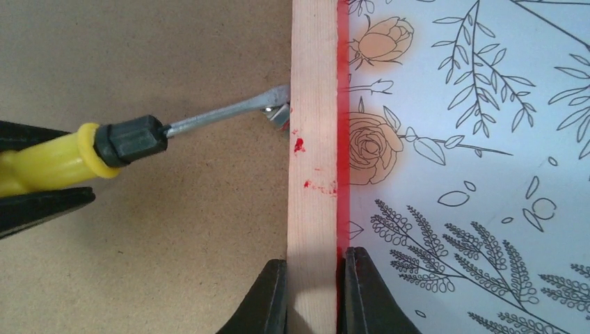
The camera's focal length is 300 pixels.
[INFO] the surface at (207, 219) depth (from camera): 11.6 cm
[INFO] direct distance the surface at (559, 188)–the surface at (187, 100): 12.9 cm
[INFO] measured depth of the surface at (186, 308): 11.4 cm
